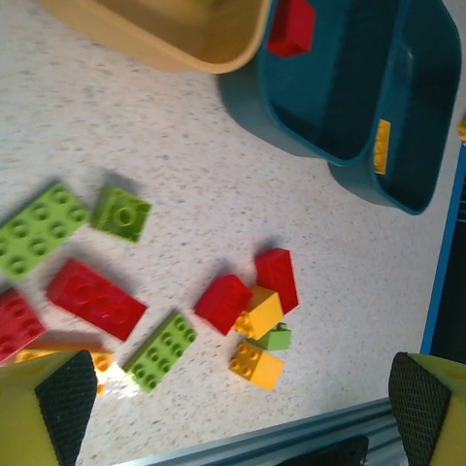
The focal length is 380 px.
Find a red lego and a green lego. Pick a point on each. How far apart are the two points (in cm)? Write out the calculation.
Red lego: at (78, 288), depth ≈ 24.9 cm
Green lego: at (41, 227), depth ≈ 24.1 cm
Difference in the image plane ≈ 4.5 cm
Depth difference = 24.9 - 24.1 = 0.8 cm
Distance = √(difference in the image plane² + depth difference²) = √(4.5² + 0.8²) = 4.6 cm
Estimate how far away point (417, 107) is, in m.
0.517
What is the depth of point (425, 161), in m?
0.494
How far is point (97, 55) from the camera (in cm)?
26.0
